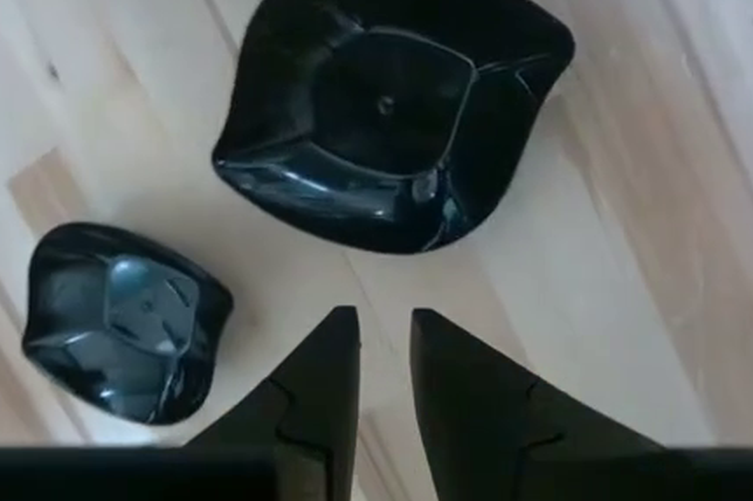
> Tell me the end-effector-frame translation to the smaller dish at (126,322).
Left 0.092 m / down 0.057 m / forward 0.103 m.
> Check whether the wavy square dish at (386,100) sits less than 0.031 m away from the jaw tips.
No.
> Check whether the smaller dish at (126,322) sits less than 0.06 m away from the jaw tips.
No.
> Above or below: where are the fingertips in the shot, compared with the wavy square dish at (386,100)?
Below.
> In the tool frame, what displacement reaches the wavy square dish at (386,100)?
Right 0.005 m / up 0.035 m / forward 0.065 m.
